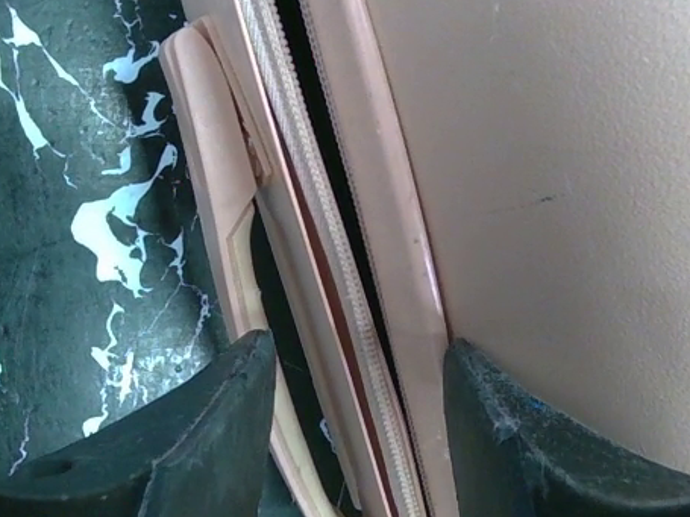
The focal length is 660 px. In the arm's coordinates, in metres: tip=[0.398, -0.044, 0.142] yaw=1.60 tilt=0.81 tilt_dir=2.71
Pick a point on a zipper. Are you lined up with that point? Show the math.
Zipper: at (379, 387)
Spot straight below the gripper: (346, 340)
Gap right in the picture ≈ 0.008 m
Gap up in the picture ≈ -0.011 m
Picture right, in the arm's axes = (cos(yaw), sin(yaw)) = (cos(1.60), sin(1.60)) = (-0.029, 1.000)
Picture up, in the arm's axes = (-sin(yaw), cos(yaw)) = (-1.000, -0.029)
Move = gap right × picture right + gap up × picture up = 0.008 × (-0.029, 1.000) + (-0.011) × (-1.000, -0.029) = (0.011, 0.008) m
Target = tip + move = (0.398, -0.044) + (0.011, 0.008) = (0.409, -0.036) m
Length of the move = √(0.011² + 0.008²) = 0.014 m
Lined up (within 0.02 m)? 0.014 < 0.02, so yes
